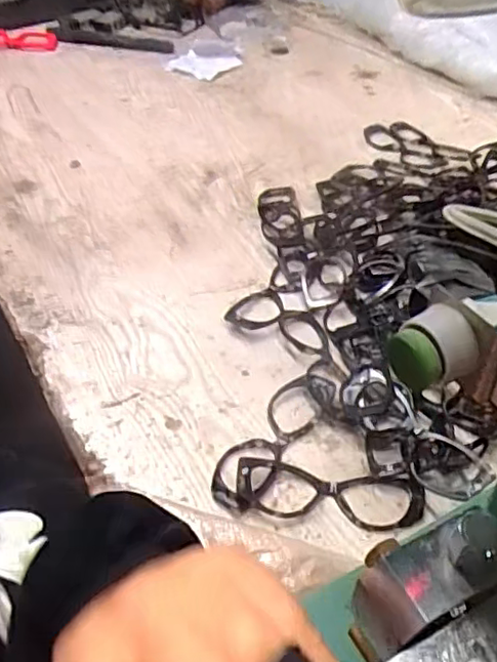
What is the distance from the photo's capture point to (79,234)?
2.420ft

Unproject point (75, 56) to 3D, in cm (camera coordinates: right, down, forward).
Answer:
(-27.0, -42.7, 102.3)

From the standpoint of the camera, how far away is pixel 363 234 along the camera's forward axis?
731mm

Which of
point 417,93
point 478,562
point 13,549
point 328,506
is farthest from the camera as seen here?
point 417,93

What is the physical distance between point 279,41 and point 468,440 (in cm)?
79.8

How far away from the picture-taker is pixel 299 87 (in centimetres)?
100.9

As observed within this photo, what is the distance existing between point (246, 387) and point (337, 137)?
18.57 inches

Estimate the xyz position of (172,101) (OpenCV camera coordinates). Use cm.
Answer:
(-11.0, -33.5, 95.4)

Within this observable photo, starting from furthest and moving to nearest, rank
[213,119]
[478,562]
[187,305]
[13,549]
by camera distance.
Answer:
[213,119] → [187,305] → [13,549] → [478,562]

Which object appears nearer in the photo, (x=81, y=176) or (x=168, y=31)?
(x=81, y=176)

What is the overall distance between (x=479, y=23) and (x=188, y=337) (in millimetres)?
750

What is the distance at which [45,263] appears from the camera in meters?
0.703

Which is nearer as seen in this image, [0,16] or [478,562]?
[478,562]

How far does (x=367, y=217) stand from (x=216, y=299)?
0.216m

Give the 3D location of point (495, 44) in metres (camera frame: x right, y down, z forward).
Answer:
(0.397, -0.460, 1.028)

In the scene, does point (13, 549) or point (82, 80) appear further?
point (82, 80)

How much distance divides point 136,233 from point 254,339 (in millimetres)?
210

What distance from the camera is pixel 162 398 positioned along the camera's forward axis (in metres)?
0.574

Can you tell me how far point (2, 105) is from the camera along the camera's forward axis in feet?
3.051

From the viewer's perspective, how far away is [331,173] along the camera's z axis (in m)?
0.840

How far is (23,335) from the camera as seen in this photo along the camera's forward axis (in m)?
0.621

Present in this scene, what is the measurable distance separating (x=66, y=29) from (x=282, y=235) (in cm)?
60.1

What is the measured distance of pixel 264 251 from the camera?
2.370 feet
